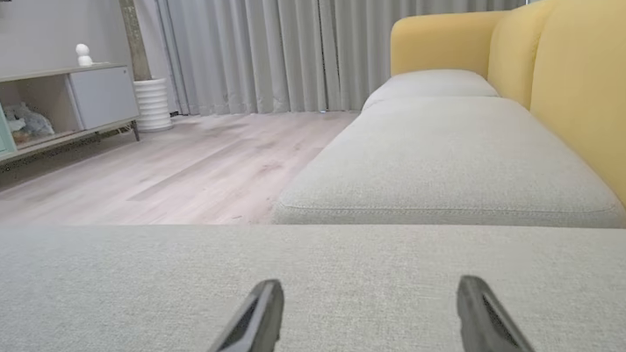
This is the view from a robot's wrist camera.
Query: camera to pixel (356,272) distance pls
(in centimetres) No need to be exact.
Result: 36 cm, roughly.
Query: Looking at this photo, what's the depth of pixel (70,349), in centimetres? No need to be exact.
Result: 30 cm, roughly.
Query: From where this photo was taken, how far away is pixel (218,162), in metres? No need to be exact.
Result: It's about 2.42 m away.
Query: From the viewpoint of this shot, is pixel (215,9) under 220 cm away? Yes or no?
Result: no
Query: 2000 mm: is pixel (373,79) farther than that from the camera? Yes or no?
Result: yes
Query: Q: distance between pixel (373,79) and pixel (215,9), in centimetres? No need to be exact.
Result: roughly 140 cm
